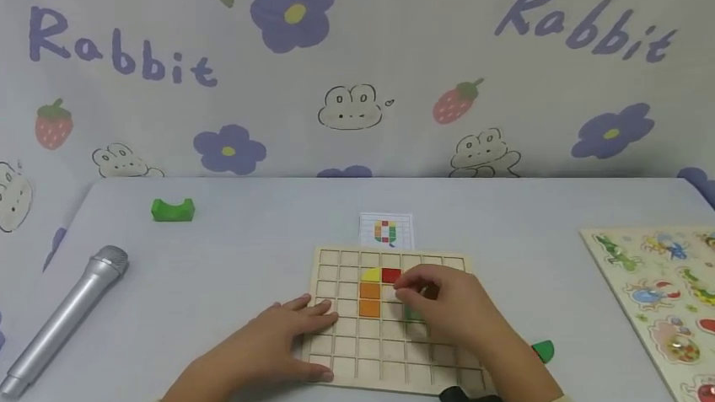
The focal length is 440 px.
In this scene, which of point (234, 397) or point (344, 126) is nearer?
point (234, 397)

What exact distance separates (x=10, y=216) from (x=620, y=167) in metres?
0.985

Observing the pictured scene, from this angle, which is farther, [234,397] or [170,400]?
[234,397]

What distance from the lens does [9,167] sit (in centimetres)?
52.2

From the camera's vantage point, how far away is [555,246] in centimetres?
125.2

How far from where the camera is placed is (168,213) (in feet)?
2.209

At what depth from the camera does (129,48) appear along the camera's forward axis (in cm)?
56.7

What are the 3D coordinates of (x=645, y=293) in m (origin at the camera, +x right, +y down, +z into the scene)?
(0.370, 0.135, 0.626)

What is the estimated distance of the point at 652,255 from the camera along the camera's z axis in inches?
26.47

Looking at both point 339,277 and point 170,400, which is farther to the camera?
point 339,277

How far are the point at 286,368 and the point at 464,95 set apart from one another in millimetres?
494

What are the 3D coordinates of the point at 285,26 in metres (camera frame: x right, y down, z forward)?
(-0.092, -0.245, 0.559)

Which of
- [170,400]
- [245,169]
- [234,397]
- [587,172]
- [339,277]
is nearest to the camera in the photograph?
[170,400]

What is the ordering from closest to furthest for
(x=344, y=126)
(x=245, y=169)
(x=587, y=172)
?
(x=344, y=126) < (x=245, y=169) < (x=587, y=172)

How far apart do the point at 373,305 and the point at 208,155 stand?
0.393 metres

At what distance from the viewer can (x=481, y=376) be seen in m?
0.521

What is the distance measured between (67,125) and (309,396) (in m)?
0.574

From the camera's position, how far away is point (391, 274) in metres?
0.622

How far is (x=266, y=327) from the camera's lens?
1.532 ft

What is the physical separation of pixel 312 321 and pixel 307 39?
401 millimetres

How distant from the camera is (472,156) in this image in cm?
80.3

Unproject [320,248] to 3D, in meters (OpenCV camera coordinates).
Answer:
(-0.056, 0.079, 0.655)

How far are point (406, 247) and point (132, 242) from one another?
1.378 feet
